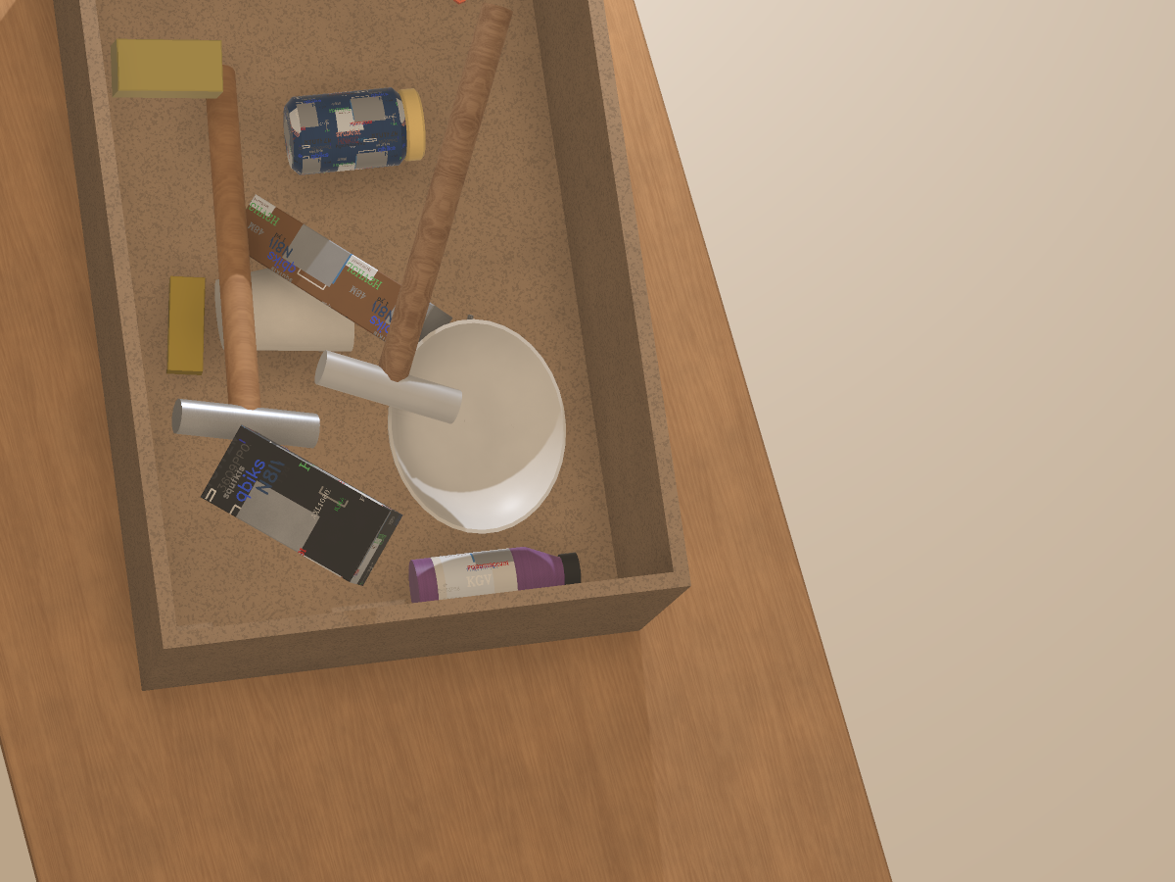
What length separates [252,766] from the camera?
11.743ft

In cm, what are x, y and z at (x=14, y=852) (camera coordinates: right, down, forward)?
(-52.2, 37.4, 415.9)

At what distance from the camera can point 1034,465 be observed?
4.393m

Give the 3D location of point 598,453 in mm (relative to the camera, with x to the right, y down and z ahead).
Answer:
(9, 10, 3672)

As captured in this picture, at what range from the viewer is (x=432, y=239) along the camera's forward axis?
3469 mm

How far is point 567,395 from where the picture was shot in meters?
3.677

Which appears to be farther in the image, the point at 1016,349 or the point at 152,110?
the point at 1016,349

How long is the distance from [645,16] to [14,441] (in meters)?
1.046

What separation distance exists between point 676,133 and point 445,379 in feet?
2.944

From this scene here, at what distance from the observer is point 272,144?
3676mm

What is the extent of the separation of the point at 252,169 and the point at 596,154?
30.2 centimetres

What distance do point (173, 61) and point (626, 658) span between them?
1.946 feet

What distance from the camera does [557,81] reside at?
3.671 metres

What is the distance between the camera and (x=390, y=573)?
362.4 cm

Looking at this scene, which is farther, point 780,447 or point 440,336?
point 780,447

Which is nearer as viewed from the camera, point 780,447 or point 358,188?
point 358,188

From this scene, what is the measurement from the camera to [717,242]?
4.383 meters
